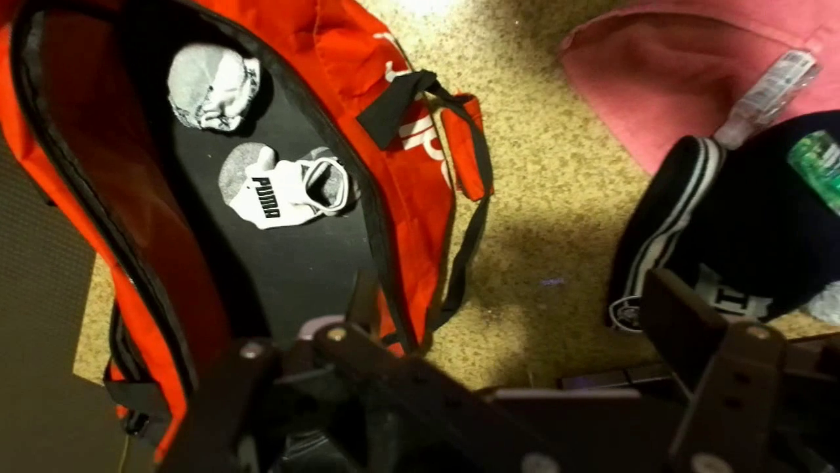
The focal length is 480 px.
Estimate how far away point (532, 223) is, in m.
0.537
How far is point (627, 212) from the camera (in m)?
0.522
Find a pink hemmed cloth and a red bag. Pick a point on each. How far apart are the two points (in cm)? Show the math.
Pink hemmed cloth: pixel (666, 58), depth ≈ 45.8 cm
Red bag: pixel (220, 280), depth ≈ 58.9 cm
Offset across the image ≈ 52.9 cm
Depth offset = 58.9 - 45.8 = 13.1 cm
Total distance = √(offset across the image² + depth offset²) = √(52.9² + 13.1²) = 54.5 cm
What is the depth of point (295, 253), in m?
0.570
